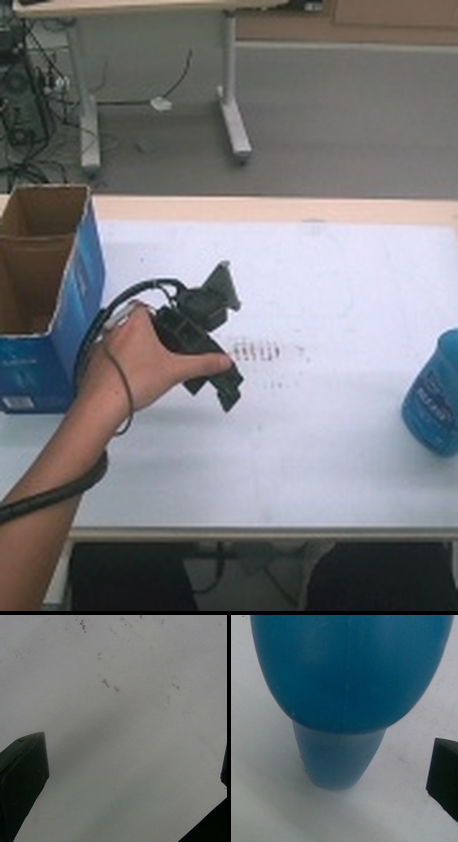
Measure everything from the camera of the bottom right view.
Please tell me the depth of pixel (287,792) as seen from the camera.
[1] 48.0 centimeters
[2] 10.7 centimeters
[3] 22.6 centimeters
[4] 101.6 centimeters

[3]

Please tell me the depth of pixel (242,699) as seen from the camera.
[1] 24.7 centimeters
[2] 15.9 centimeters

[1]

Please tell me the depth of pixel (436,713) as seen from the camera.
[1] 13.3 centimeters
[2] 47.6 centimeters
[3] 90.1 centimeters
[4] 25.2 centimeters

[4]

